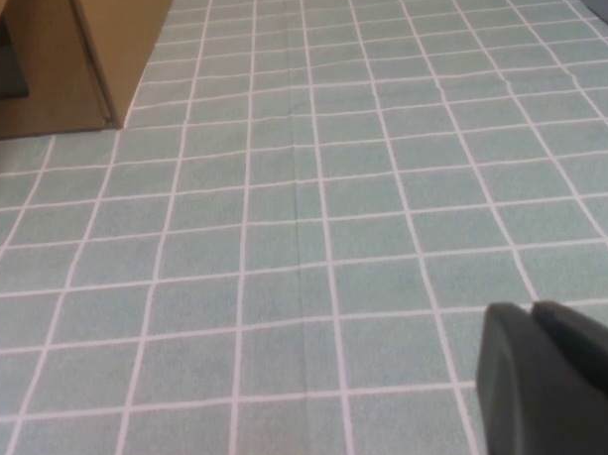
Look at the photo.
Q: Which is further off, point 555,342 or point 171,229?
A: It would be point 171,229.
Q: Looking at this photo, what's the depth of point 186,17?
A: 60.7 cm, roughly.
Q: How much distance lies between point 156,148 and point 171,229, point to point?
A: Roughly 9.4 cm in a straight line.
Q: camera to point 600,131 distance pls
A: Estimated at 39.3 cm.
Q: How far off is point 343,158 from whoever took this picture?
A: 39.5 cm.
